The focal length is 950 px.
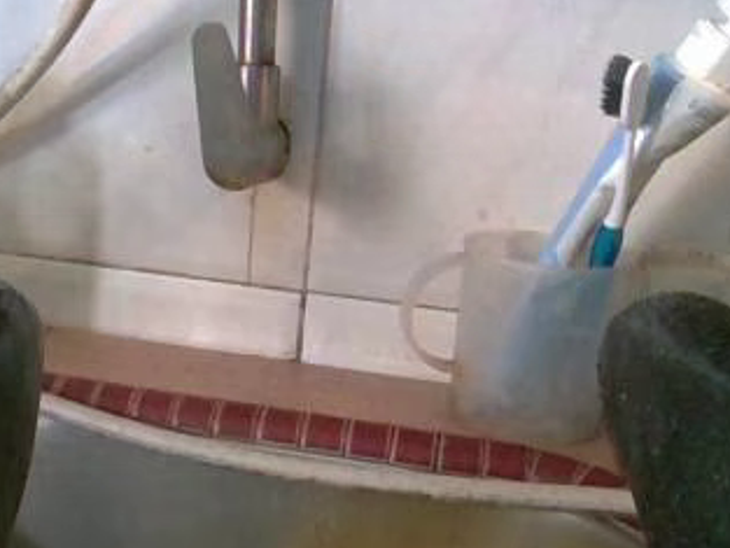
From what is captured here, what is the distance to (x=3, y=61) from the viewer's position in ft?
1.56

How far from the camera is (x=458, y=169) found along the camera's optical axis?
0.47 meters

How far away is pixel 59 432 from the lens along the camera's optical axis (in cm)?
41.5

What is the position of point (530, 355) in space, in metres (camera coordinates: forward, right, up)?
(0.414, 0.070, -0.035)

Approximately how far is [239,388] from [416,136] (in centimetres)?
15.0

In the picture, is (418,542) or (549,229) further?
(549,229)

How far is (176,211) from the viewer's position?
0.48 meters

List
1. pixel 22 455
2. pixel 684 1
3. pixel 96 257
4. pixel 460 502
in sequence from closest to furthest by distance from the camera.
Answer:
pixel 22 455 → pixel 460 502 → pixel 684 1 → pixel 96 257

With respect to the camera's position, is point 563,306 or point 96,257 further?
point 96,257

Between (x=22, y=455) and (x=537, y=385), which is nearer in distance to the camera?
(x=22, y=455)

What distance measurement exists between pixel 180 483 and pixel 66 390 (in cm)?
7.1

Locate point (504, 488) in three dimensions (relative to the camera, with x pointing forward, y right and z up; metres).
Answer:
(0.385, 0.055, -0.086)

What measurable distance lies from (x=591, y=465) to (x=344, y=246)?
0.519ft

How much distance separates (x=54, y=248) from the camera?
19.55 inches

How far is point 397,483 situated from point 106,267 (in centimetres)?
20.8

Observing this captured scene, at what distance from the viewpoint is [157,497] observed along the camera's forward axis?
418 mm

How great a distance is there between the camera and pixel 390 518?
403 millimetres

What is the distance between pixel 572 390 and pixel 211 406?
0.525 ft

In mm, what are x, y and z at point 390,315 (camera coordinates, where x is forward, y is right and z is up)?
(485, 12, -22)

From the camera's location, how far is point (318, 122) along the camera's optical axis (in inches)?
18.35

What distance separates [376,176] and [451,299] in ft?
0.23

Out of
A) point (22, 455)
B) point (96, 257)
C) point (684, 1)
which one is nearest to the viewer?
point (22, 455)

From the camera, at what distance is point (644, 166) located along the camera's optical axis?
1.247 feet
